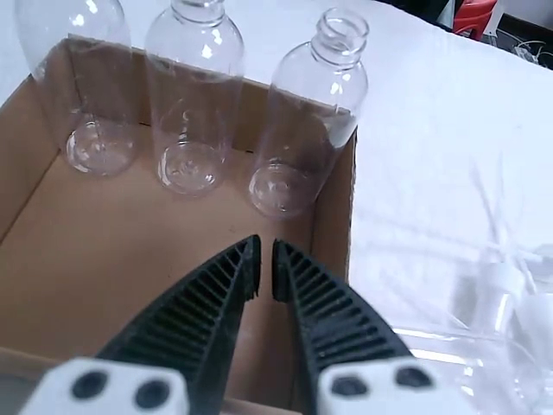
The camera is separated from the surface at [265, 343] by 7.7in.
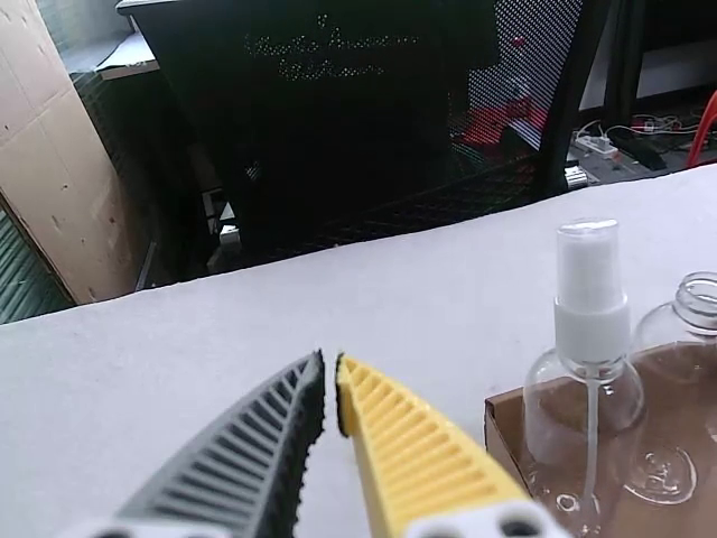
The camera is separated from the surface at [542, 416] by 7.3in.
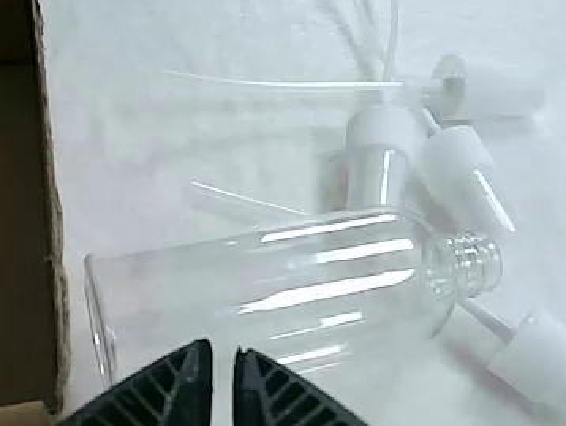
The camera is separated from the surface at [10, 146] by 9.0in.
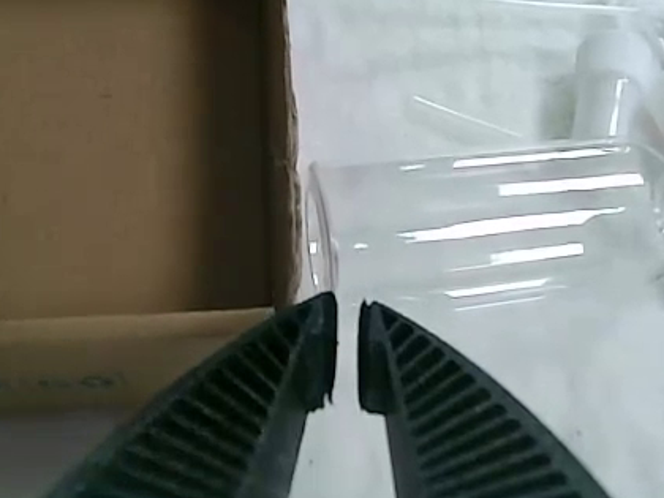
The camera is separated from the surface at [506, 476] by 3.6in.
